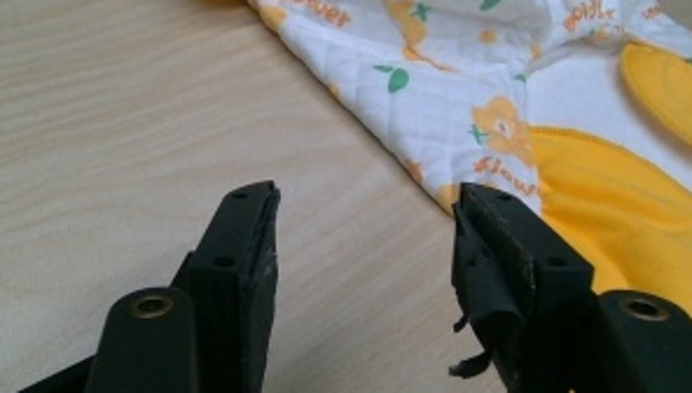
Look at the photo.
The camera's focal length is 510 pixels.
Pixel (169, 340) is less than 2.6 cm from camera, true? no
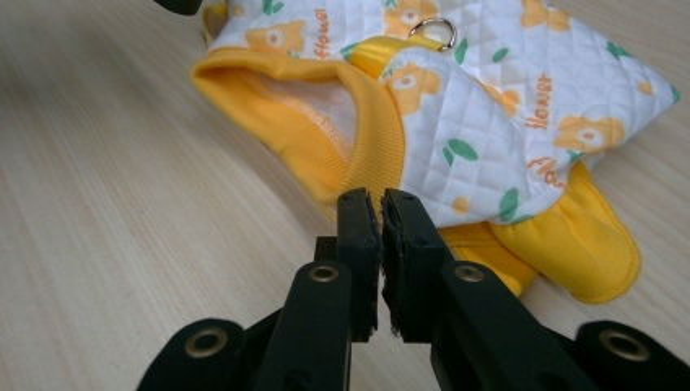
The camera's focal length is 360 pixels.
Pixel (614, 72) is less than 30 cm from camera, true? yes
